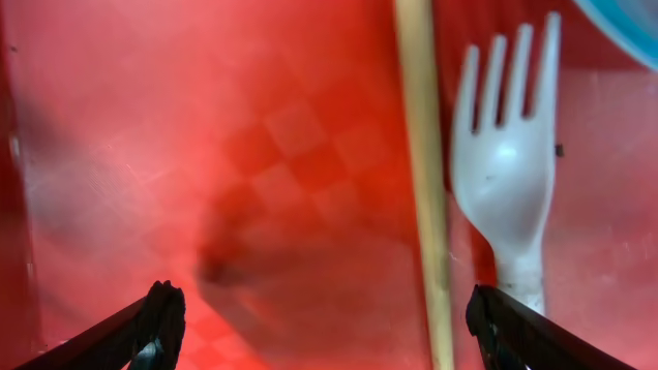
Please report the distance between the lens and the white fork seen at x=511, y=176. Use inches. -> 3.3 in or so.
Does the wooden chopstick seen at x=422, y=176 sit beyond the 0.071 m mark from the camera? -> Yes
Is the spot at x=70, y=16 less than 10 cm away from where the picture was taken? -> Yes
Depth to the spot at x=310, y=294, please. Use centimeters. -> Approximately 11.3 cm.
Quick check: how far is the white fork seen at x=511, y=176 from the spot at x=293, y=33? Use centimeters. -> 6.4 cm or so.
